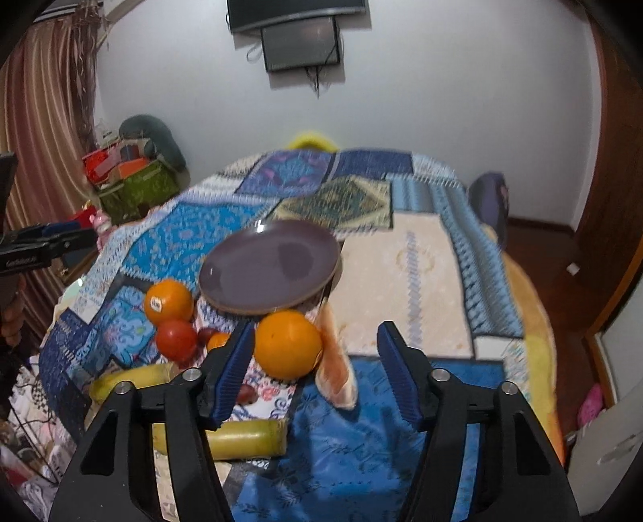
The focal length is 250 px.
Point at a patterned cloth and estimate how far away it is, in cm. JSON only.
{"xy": [347, 203], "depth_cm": 46.1}
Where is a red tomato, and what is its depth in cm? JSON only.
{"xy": [175, 334], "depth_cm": 21.6}
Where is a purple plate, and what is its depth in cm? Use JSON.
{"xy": [269, 267], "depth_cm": 33.7}
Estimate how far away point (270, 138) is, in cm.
130.8
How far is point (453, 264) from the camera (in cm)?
29.8
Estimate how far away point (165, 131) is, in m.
1.224
